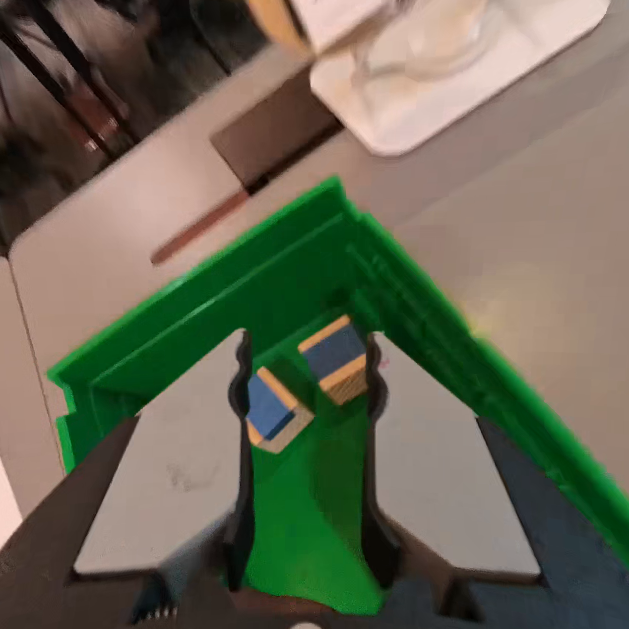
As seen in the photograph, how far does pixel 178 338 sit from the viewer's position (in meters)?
0.266

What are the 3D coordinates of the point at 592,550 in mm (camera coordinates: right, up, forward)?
(46, -39, 61)

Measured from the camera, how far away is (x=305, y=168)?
0.401 metres

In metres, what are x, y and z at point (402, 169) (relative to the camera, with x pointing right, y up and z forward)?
(0.075, 0.119, 0.365)

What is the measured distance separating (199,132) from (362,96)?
184mm

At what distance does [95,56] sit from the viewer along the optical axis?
2370 mm

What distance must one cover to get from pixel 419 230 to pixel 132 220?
0.994ft

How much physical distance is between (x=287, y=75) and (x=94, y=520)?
49.9cm

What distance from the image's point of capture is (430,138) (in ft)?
1.220

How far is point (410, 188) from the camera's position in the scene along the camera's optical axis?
1.161ft

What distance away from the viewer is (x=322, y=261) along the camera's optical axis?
0.278 meters

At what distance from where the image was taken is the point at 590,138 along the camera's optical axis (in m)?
0.324

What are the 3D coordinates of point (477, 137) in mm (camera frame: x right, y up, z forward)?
(134, 141, 357)

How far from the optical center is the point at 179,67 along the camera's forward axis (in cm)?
204.4

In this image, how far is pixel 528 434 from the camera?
0.170 meters
